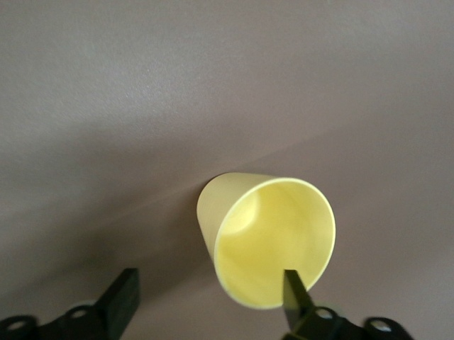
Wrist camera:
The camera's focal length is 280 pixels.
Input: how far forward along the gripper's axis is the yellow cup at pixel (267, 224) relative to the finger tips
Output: I'd say 5.5 cm.
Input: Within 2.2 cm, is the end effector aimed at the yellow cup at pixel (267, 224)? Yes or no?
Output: no
